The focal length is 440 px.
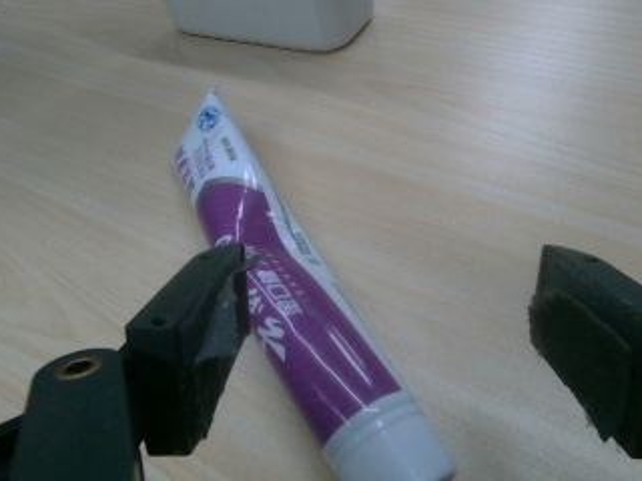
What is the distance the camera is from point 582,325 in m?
0.08

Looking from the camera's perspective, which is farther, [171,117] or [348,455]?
[171,117]

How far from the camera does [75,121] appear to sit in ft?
0.90

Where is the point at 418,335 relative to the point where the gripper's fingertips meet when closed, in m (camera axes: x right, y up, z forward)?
(0.020, -0.027, 0.047)

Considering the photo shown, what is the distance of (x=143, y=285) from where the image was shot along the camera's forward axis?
191mm

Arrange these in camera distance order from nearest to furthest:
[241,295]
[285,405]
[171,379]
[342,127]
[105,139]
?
1. [171,379]
2. [241,295]
3. [285,405]
4. [342,127]
5. [105,139]

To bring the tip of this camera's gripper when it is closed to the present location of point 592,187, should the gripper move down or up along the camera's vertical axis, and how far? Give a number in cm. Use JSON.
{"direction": "up", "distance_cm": 3.3}

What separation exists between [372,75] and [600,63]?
13.3 cm

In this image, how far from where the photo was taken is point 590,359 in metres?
0.07

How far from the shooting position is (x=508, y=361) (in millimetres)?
148

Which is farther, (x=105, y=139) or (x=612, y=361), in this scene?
(x=105, y=139)

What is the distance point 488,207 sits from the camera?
7.48 inches

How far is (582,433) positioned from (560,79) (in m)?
0.19

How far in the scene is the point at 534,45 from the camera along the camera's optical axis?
0.26 meters

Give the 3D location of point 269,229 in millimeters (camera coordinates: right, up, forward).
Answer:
(-19, 4, 166)

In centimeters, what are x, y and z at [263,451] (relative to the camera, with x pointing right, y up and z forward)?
(-1.8, -6.9, 14.2)

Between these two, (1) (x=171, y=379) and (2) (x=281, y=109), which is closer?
(1) (x=171, y=379)

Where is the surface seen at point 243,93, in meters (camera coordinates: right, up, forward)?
(-0.047, 0.090, 0.270)

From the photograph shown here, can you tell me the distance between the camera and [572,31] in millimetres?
264

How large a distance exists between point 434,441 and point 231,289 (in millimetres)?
68

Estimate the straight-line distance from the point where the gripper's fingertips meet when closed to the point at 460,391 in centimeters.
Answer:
6.2

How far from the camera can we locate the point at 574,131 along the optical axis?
21.1 centimetres

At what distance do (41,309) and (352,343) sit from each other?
14.3 centimetres

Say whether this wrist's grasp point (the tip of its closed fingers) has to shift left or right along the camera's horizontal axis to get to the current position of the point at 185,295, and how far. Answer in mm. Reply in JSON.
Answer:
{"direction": "left", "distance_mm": 39}

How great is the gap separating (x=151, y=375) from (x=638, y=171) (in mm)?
217

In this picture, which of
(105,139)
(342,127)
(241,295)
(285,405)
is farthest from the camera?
(105,139)

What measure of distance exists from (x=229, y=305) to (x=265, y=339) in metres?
0.05
